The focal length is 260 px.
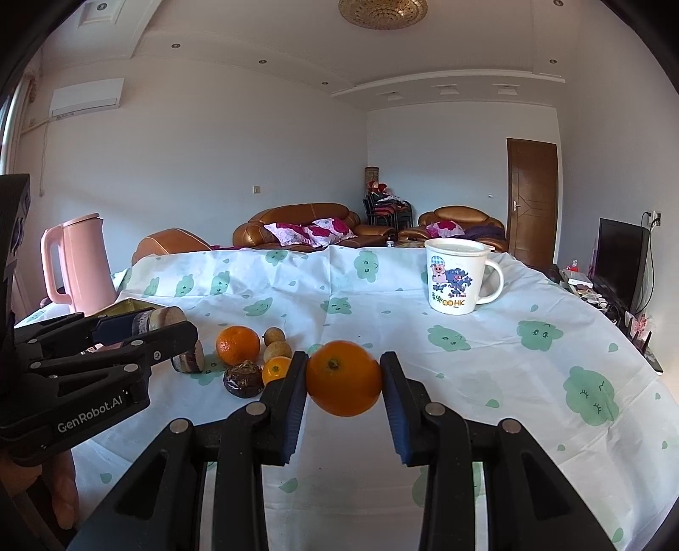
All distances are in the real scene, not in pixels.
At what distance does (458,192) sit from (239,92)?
11.724 ft

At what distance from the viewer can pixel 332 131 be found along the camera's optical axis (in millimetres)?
3629

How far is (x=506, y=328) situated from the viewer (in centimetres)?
27.8

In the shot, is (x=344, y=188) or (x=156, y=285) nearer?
(x=156, y=285)

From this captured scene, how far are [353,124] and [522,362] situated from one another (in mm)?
4872

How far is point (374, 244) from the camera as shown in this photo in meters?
3.216

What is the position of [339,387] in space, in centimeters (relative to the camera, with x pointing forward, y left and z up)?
(9.9, 0.1, -3.8)

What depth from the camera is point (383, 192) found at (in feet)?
13.890

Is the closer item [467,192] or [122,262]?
[122,262]

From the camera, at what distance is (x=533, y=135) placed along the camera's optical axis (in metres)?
2.732

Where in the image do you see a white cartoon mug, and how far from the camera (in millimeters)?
[456,276], 324 millimeters

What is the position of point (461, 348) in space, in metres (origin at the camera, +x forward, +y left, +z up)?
(0.266, -0.132, -0.063)

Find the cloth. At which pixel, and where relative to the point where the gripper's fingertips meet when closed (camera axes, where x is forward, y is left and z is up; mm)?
(488, 360), offset (108, -152, -36)

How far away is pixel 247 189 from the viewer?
9.026 feet

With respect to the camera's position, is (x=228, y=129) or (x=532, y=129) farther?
(x=532, y=129)

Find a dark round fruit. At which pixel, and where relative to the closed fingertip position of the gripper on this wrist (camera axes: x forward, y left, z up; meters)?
(244,379), offset (0.070, 0.084, -0.038)

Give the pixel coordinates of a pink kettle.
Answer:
[79, 263]

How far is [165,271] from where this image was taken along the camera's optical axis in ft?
1.603

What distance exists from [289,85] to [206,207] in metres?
2.174

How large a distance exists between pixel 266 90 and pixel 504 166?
3.696 meters

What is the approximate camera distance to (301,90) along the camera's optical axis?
2.952m
